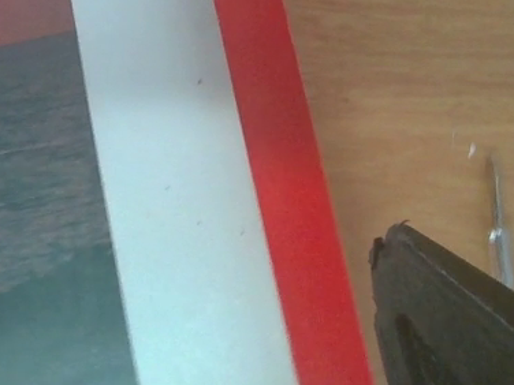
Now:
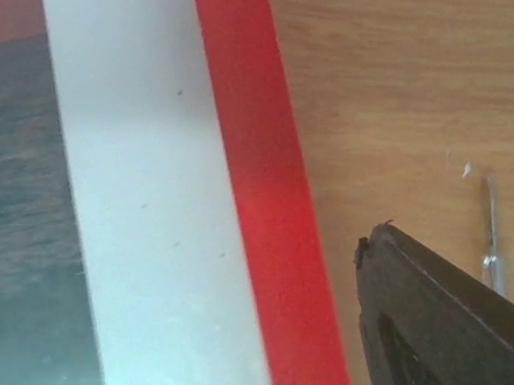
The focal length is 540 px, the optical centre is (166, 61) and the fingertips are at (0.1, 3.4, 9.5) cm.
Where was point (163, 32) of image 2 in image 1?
[183, 25]
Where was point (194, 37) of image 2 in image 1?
[213, 30]
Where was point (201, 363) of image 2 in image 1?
[225, 337]
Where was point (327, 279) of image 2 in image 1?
[342, 254]
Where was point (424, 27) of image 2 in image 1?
[427, 18]
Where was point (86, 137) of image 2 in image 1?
[113, 123]
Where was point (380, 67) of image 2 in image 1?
[387, 55]
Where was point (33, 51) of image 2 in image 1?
[63, 46]
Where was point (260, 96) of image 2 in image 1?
[275, 83]
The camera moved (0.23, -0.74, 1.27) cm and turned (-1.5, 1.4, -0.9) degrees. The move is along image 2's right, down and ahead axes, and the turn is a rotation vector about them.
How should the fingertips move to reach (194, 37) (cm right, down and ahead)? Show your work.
Match in image 1: (213, 30)
Lens distortion: small
With the camera's turn undone = (213, 30) rotated by (1.5, -1.4, 0.9) degrees = (200, 17)
Shift in y = 17 - 37 = -20 px
Pixels from centre = 17 - 61 = -44 px
Depth = (focal length * move down - pixels from centre * move ahead) / shift = (540 * (-0.74) - (-44) * 1.27) / (-20) = (-399.6 - (-55.88)) / (-20) = -343.72 / (-20) = 17.2 cm
Right of the camera = (x - centre x) * depth / focal length = (194 - 166) * 17.2 / 540 = 0.9 cm
Down from the camera = (y - centre y) * depth / focal length = (37 - 61) * 17.2 / 540 = -0.8 cm
Offset = (right, down, depth) - fingertips = (0.9, -0.8, 17.2) - (0.1, 3.4, 9.5) = (0.8, -4.2, 7.7) cm
Between the fingers? no
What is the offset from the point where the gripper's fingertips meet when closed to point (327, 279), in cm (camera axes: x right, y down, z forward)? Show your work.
Match in image 1: (342, 254)
Lens distortion: small
With the camera's turn undone = (342, 254) rotated by (1.5, -1.4, 0.9) degrees = (323, 239)
Shift in y = 239 - 279 = -40 px
Pixels from centre = 239 - 61 = 178 px
Depth = (focal length * move down - pixels from centre * move ahead) / shift = (540 * (-0.74) - 178 * 1.27) / (-40) = (-399.6 - 226.06) / (-40) = -625.66 / (-40) = 15.6 cm
Right of the camera = (x - centre x) * depth / focal length = (327 - 166) * 15.6 / 540 = 4.7 cm
Down from the camera = (y - centre y) * depth / focal length = (279 - 61) * 15.6 / 540 = 6.3 cm
Offset = (right, down, depth) - fingertips = (4.7, 6.3, 15.6) - (0.1, 3.4, 9.5) = (4.6, 2.9, 6.1) cm
Between the fingers? no
